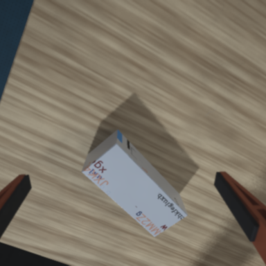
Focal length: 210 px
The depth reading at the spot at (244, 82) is 0.216 meters.
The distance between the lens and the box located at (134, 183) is 0.210 meters.
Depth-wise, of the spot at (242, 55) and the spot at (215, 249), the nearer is the spot at (242, 55).
